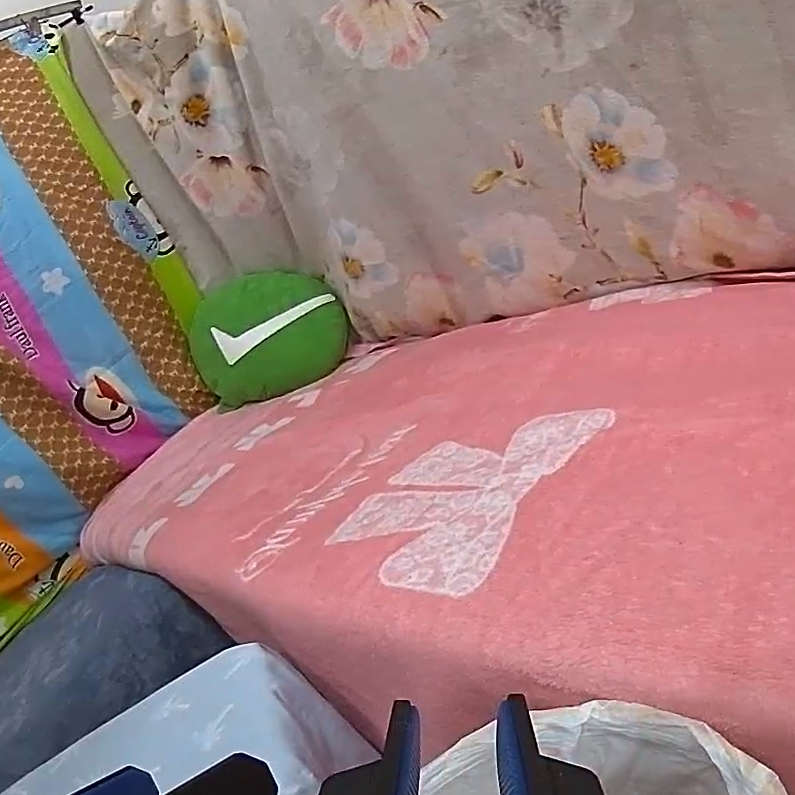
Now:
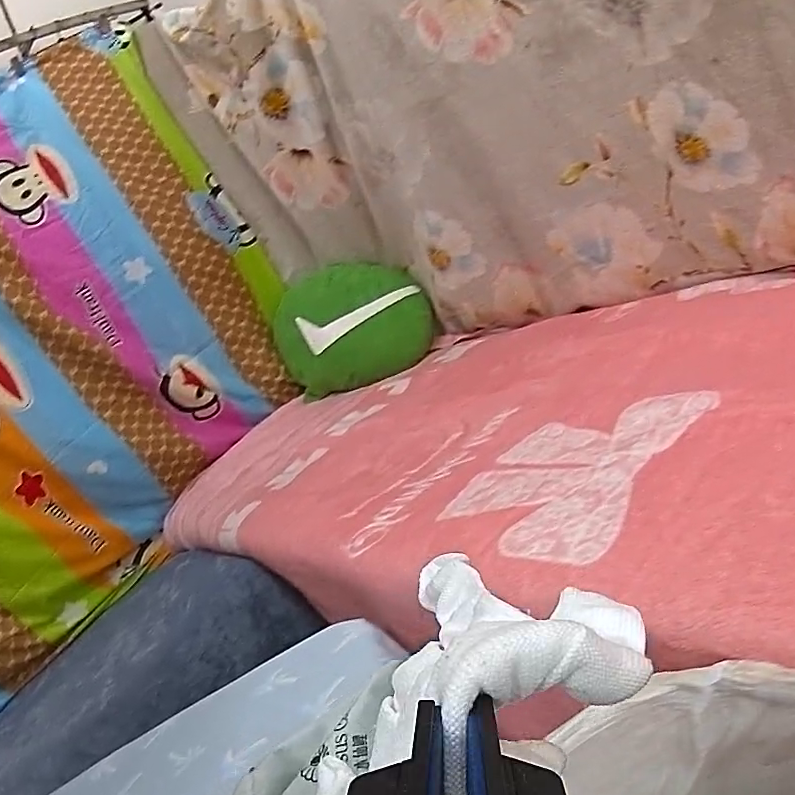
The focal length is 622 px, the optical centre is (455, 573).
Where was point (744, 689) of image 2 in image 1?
[614, 729]
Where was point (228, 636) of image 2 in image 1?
[137, 655]
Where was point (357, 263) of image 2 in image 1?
[273, 271]
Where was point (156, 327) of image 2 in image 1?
[72, 339]
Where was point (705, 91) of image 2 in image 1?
[622, 97]
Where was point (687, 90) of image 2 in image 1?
[603, 96]
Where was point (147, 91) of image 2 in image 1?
[72, 97]
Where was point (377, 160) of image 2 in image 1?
[293, 168]
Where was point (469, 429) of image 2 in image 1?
[368, 446]
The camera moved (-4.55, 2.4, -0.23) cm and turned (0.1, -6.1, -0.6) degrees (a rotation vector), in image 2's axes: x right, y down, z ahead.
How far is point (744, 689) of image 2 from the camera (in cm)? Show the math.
In image 1: (614, 729)
Lens distortion: too large to triangulate
Depth ≈ 34.2 cm
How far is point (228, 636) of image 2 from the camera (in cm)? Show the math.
In image 1: (137, 655)
Lens distortion: too large to triangulate
Depth ≈ 88.1 cm
